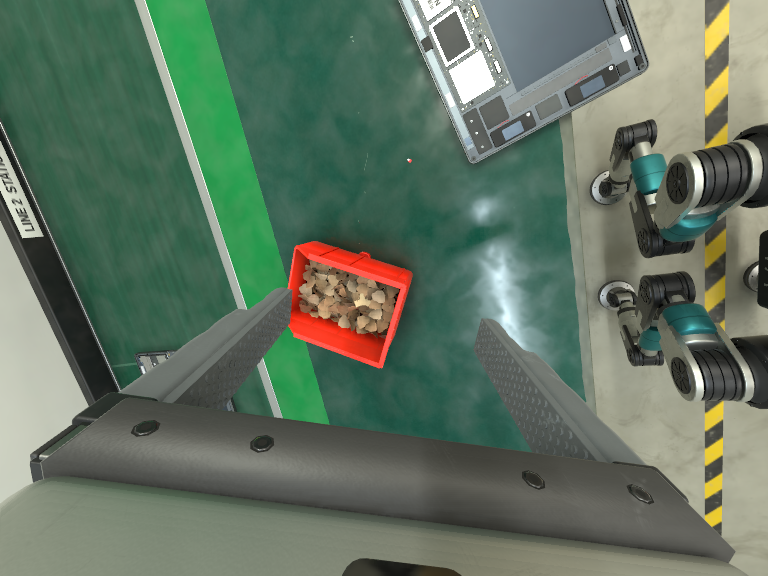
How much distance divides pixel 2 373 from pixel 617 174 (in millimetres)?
1425

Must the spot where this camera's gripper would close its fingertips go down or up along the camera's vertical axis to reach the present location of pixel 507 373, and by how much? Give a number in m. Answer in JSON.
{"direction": "down", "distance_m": 0.021}

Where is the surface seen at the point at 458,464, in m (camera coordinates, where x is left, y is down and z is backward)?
(-0.016, 0.039, -0.069)

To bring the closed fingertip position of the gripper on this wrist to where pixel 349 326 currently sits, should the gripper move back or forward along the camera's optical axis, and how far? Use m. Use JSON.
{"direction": "forward", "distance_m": 0.197}

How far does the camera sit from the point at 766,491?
42.20 inches

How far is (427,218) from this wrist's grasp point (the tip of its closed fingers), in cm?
19.6

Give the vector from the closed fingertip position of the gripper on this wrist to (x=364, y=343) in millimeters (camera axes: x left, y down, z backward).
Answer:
(24, 46, -171)

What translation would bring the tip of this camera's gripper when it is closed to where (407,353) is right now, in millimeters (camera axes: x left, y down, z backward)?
(-31, 66, -211)

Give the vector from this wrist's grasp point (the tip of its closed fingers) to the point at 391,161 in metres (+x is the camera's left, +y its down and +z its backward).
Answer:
(-0.008, -0.167, -0.152)

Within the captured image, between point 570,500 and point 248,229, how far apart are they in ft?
1.45

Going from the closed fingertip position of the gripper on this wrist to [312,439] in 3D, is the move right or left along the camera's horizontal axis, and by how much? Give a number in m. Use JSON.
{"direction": "left", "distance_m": 0.017}

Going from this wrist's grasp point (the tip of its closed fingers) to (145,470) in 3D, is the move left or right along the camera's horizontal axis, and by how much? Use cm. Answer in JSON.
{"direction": "left", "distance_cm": 4.3}

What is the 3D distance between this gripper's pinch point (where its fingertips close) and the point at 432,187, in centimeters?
20.9

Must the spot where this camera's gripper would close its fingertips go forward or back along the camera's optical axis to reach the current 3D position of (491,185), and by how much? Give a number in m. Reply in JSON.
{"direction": "forward", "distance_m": 0.134}

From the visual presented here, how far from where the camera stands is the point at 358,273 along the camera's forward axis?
32.4 centimetres

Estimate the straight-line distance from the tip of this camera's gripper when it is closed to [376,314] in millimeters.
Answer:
182

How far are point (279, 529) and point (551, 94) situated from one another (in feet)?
1.26

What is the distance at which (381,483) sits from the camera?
0.200 feet

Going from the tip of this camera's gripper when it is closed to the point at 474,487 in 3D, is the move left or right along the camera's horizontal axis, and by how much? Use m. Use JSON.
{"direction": "right", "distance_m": 0.018}

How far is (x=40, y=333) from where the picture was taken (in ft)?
2.11
